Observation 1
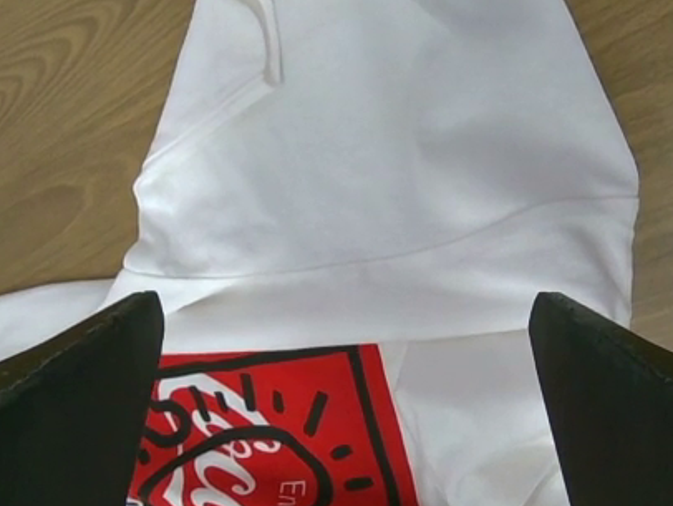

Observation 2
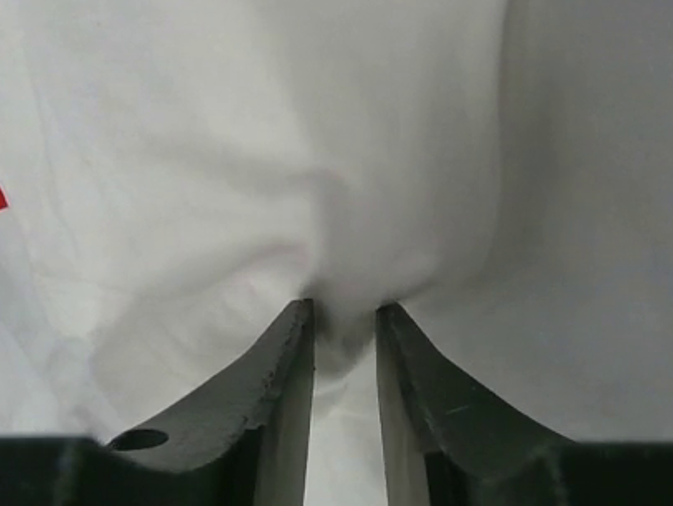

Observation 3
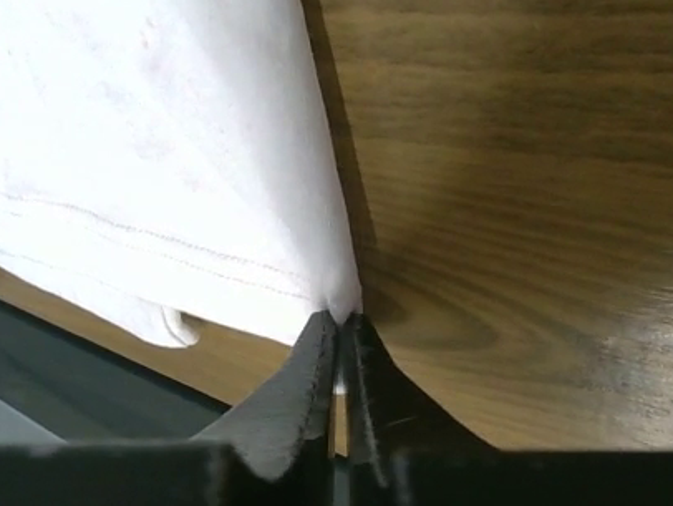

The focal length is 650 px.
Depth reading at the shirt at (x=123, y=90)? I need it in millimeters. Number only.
154
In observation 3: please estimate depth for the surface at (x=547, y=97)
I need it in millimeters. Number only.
101
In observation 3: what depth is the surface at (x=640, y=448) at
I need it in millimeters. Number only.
127
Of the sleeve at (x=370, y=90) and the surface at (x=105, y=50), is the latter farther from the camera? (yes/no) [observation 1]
yes
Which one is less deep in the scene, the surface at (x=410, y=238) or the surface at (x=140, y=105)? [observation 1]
surface at (x=410, y=238)
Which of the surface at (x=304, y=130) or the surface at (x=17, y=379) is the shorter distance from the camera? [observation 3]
surface at (x=304, y=130)
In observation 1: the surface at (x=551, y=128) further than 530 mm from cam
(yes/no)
no
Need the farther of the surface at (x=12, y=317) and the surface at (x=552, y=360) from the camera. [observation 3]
surface at (x=12, y=317)
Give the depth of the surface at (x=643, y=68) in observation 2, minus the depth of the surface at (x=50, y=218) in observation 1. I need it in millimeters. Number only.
-243
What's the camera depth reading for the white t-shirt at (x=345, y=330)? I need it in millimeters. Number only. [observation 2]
172
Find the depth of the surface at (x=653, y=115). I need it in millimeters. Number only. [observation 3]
92
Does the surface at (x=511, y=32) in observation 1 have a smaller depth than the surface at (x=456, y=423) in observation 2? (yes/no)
no
